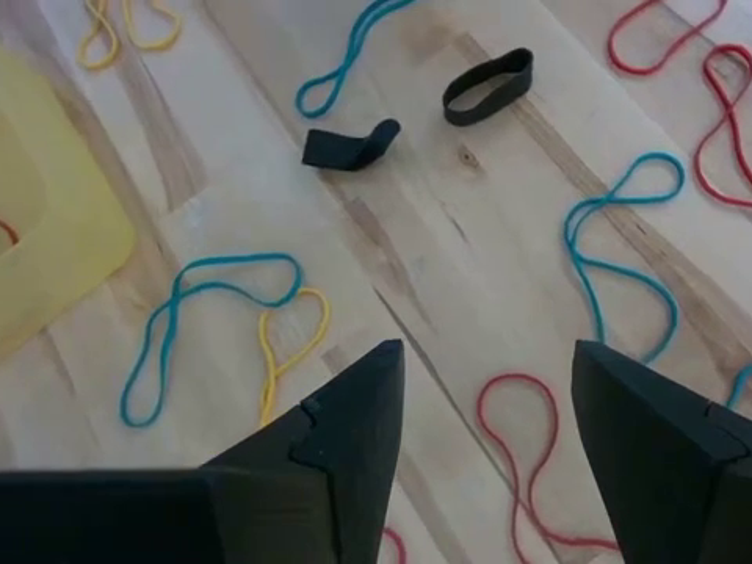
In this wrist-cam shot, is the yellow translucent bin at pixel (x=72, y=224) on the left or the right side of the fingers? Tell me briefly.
The yellow translucent bin lies to the gripper's left.
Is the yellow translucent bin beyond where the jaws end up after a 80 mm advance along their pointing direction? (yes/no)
yes
